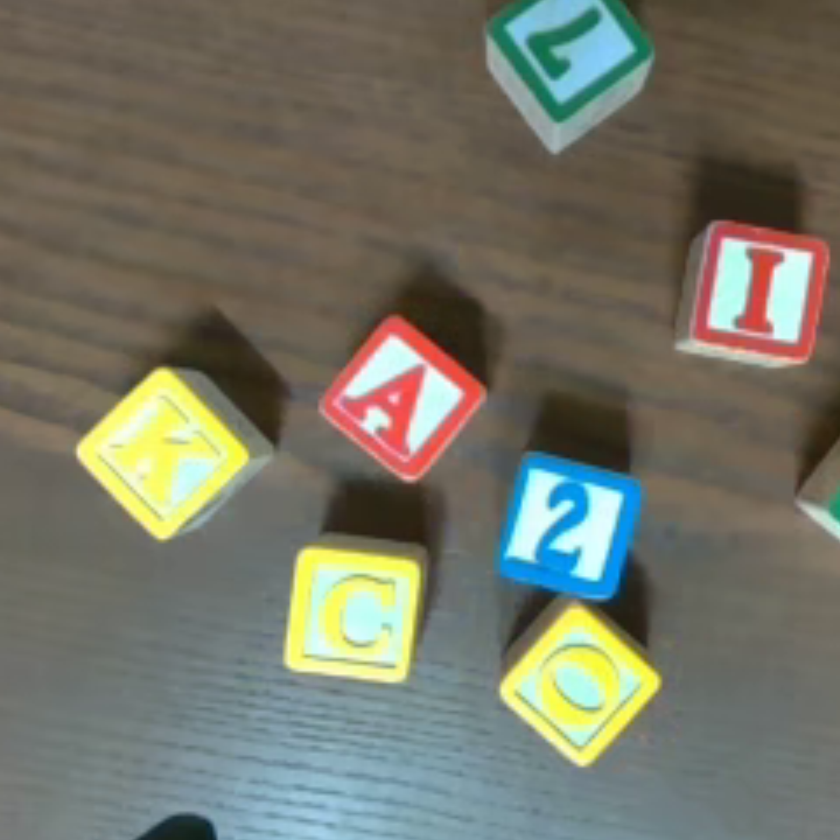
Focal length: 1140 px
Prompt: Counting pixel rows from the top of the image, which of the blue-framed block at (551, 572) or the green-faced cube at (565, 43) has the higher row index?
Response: the blue-framed block

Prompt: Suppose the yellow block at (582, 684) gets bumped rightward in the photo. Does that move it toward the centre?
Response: no

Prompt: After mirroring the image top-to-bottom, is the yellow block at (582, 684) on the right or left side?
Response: right

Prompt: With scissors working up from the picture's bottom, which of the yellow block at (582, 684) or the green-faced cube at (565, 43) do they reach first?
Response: the yellow block

